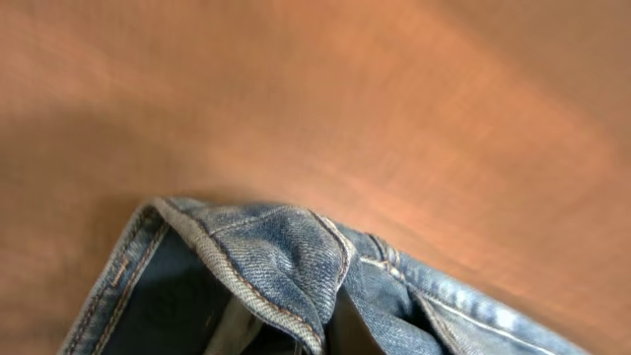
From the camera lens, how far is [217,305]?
0.128 meters

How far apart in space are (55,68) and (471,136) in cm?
23.4

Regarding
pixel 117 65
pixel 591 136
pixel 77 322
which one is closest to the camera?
pixel 77 322

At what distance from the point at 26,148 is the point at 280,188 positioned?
4.12 inches

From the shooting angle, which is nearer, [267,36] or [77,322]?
[77,322]

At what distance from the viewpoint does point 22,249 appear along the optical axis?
118 mm

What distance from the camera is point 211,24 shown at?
0.545 ft

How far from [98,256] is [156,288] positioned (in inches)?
1.06

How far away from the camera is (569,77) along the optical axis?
242mm

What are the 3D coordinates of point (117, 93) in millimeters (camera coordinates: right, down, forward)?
(-89, -38, 142)

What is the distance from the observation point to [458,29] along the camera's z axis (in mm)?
234

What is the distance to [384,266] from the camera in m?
0.161

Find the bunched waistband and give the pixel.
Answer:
(286,257)

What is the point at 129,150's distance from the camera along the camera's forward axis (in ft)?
0.456

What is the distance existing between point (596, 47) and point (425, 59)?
131mm

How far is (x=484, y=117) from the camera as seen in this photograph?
227mm

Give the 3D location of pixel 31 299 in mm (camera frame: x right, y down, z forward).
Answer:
(-105, 44, 116)

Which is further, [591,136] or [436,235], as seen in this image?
[591,136]
